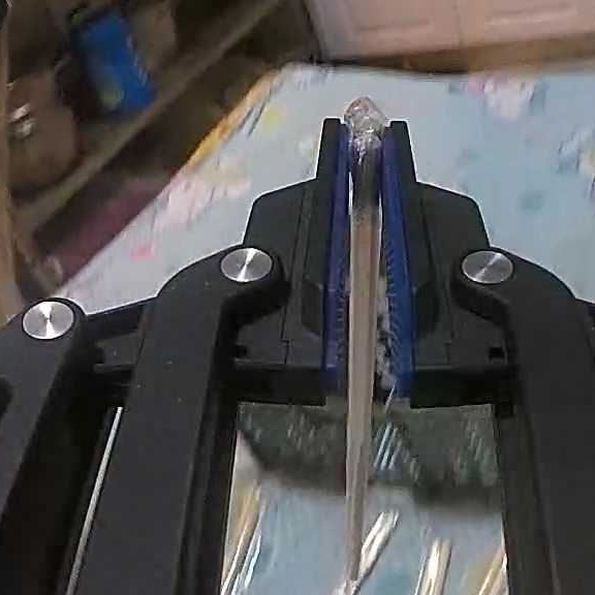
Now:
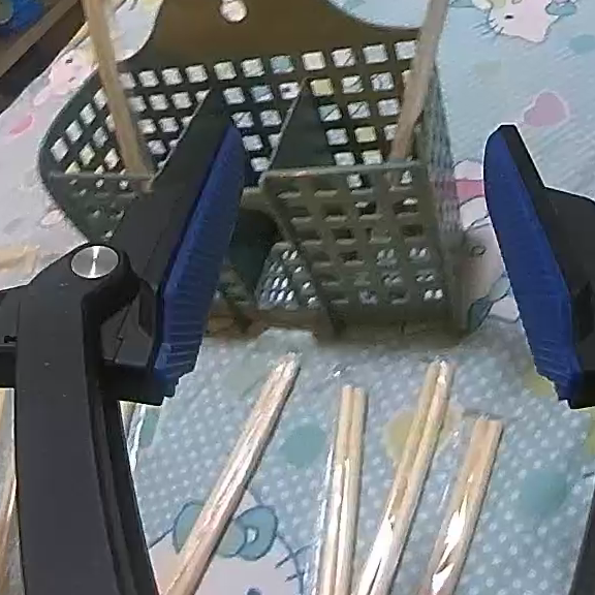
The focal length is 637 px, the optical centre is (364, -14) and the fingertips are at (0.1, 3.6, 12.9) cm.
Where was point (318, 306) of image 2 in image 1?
[417, 475]
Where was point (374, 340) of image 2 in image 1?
[462, 504]
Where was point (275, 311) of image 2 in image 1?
[379, 475]
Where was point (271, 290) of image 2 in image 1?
[376, 457]
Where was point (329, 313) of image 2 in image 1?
[425, 481]
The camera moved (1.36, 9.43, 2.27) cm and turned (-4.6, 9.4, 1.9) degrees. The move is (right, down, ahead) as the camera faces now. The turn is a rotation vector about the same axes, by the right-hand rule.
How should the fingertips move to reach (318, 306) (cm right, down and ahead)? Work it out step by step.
Match in image 1: (417, 475)
Lens distortion: too large to triangulate
Depth: about 26.6 cm
Right of the camera: about -2.1 cm
Down from the camera: about 14.7 cm
Offset = (right, down, depth) - fingertips = (-2.1, 14.7, 26.6) - (0.1, 3.6, 12.9) = (-2.2, 11.1, 13.7) cm
Between the fingers? no
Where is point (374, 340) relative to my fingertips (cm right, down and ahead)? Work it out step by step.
Match in image 1: (462, 504)
Lens distortion: too large to triangulate
Depth: about 26.0 cm
Right of the camera: about 0.5 cm
Down from the camera: about 16.3 cm
Offset = (right, down, depth) - fingertips = (0.5, 16.3, 26.0) - (0.1, 3.6, 12.9) = (0.4, 12.7, 13.1) cm
Between the fingers? no
